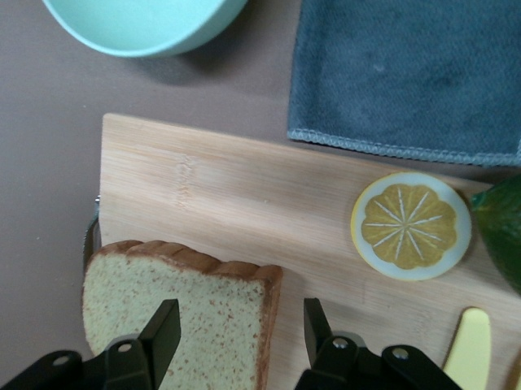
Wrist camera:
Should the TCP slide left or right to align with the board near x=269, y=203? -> Right
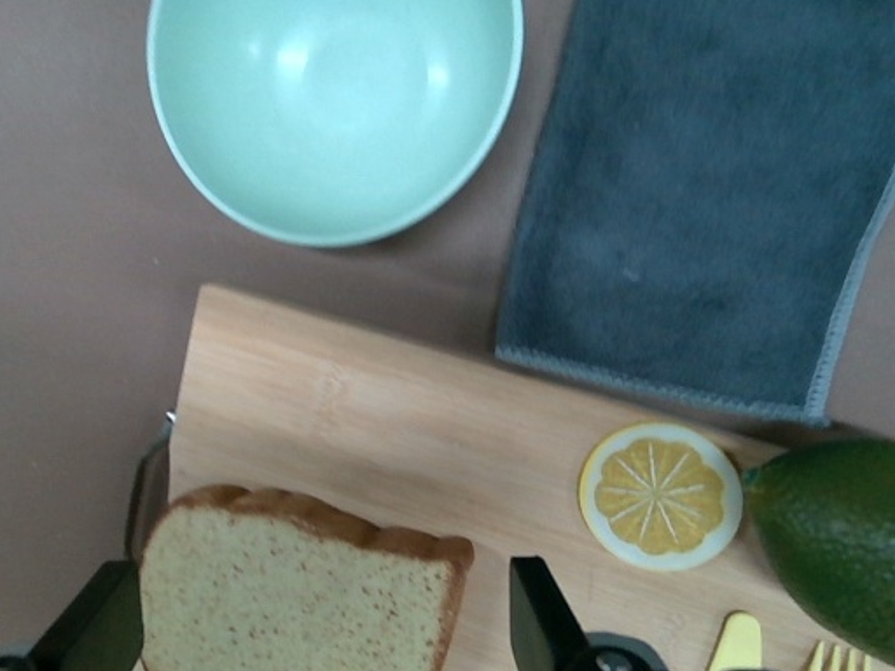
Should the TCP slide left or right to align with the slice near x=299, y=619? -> Left
